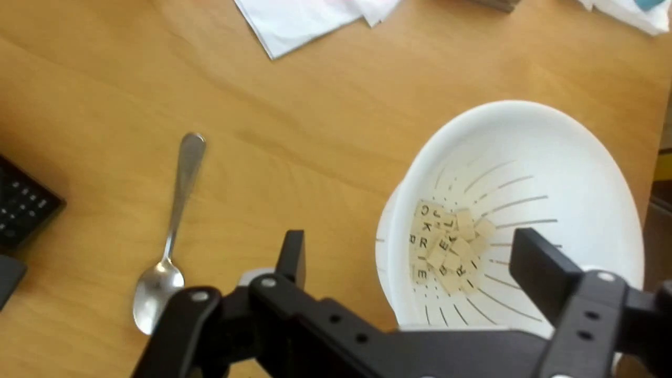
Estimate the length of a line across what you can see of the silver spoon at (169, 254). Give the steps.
Real size ≈ 18.7 cm
Opposite edges: (145, 333), (204, 142)
Apparent size = √((204 − 145)² + (333 − 142)²) = 200 px
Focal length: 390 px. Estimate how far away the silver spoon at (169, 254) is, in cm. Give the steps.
Distance = focal length × real size / apparent size = 390 × 18.7 / 200 = 36.5 cm
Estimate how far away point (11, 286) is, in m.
0.307
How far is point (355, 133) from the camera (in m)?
0.448
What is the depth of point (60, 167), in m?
0.346
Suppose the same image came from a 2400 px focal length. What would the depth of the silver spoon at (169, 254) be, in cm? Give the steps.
Distance = focal length × real size / apparent size = 2400 × 18.7 / 200 = 224.4 cm
